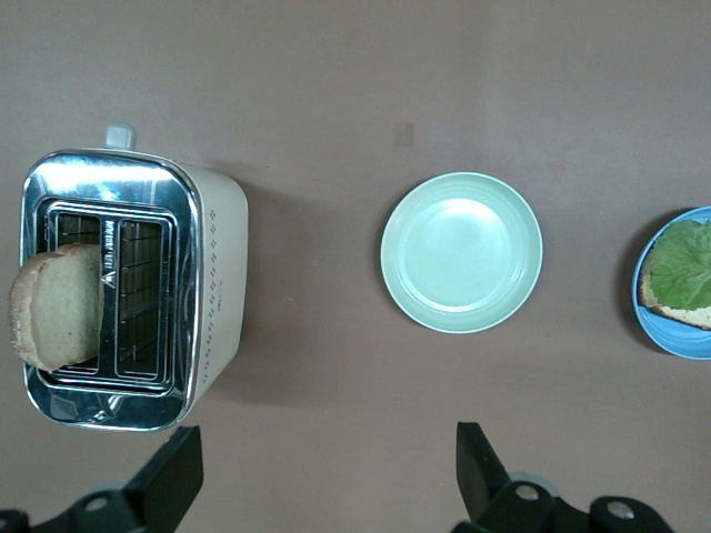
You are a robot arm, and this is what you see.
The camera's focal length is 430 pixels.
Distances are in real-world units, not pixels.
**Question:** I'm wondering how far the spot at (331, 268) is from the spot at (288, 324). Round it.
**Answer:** The real-world distance between the spot at (288, 324) and the spot at (331, 268) is approximately 0.09 m.

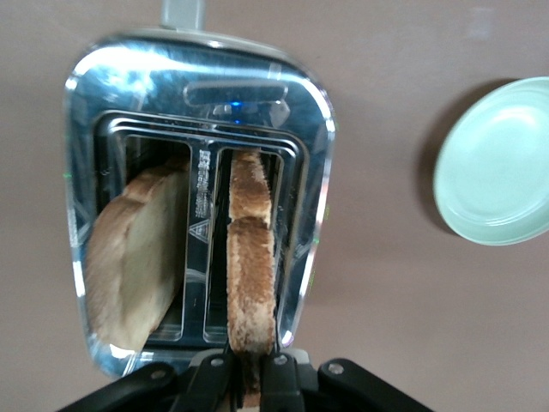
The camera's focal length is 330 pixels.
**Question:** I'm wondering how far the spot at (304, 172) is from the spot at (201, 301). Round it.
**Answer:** The real-world distance between the spot at (201, 301) and the spot at (304, 172) is approximately 0.11 m.

